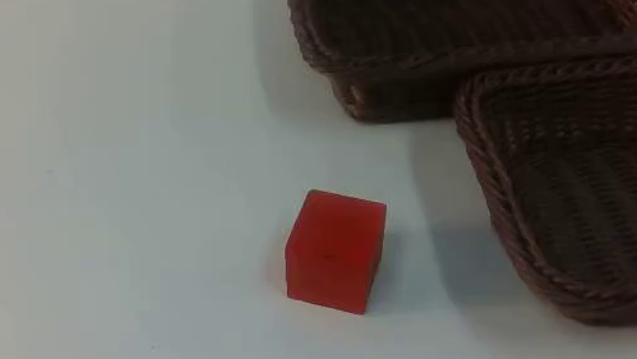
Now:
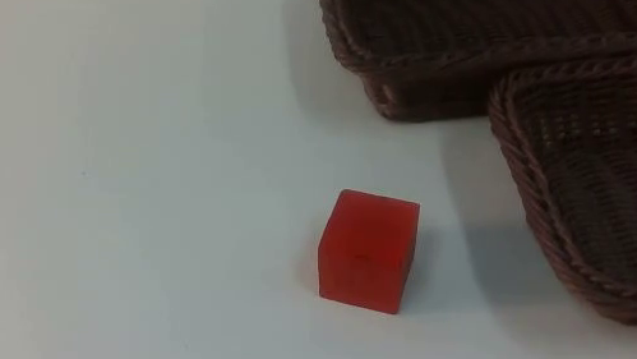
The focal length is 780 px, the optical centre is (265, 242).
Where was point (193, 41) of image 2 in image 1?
[161, 40]
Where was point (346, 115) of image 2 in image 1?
[314, 116]
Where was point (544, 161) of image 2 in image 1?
[509, 163]
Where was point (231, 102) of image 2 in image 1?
[199, 102]
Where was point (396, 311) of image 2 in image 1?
[363, 311]
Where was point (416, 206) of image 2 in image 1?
[383, 206]
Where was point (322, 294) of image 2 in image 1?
[290, 295]
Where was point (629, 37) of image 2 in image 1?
[593, 41]
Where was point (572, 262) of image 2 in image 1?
[536, 263]
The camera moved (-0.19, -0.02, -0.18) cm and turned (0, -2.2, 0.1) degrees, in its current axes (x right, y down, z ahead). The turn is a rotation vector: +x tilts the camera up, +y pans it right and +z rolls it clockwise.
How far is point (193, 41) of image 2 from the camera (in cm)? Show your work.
Same point in image 1: (161, 40)
Lens distortion: small
With the camera's turn undone = (161, 40) rotated by (0, 2.2, -0.1) degrees = (191, 41)
Shift in x = 191 - 193 = -2 px, too small to triangulate
Estimated depth: about 64.7 cm
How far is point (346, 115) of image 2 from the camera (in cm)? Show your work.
Same point in image 1: (314, 116)
Lens distortion: small
With the camera's turn undone = (314, 116) rotated by (0, 2.2, -0.1) degrees = (344, 115)
Shift in x = 344 - 346 = -2 px, too small to triangulate
Estimated depth: about 57.5 cm
